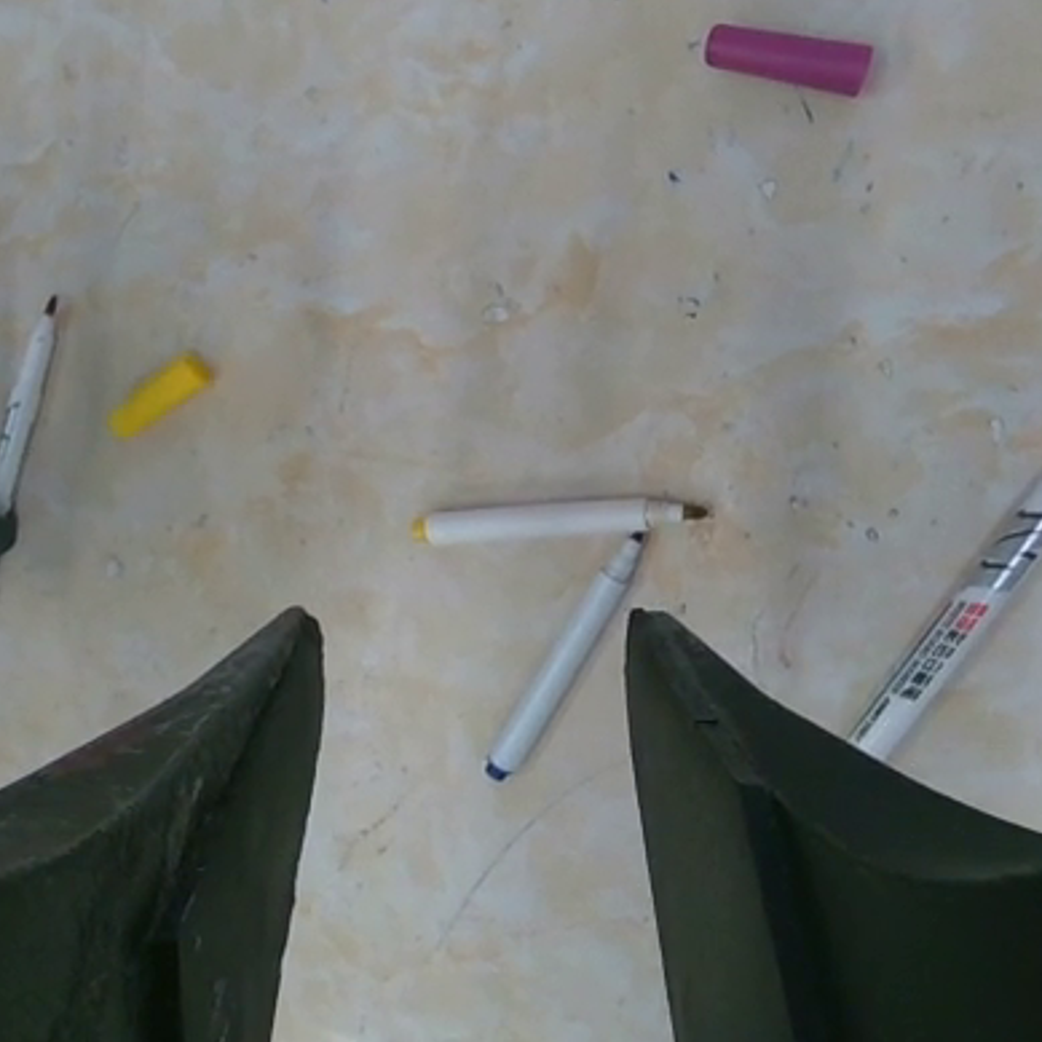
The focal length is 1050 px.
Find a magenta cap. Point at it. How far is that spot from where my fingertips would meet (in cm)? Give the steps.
Where the fingertips would meet: pixel (476, 620), depth ~ 14.9 cm
Magenta cap: pixel (799, 60), depth ~ 26.0 cm
Ahead = object depth - fingertip depth = 26.0 - 14.9 = 11.1 cm
Right of the fingertips ~ 7.8 cm
Down from the fingertips ~ -12.4 cm
Total distance = sqrt(ahead**2 + right**2 + down**2) = sqrt(11.1**2 + 7.8**2 + (-12.4)**2) = 18.4 cm
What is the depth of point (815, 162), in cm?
27.1
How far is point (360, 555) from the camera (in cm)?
33.2
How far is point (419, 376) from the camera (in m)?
0.321
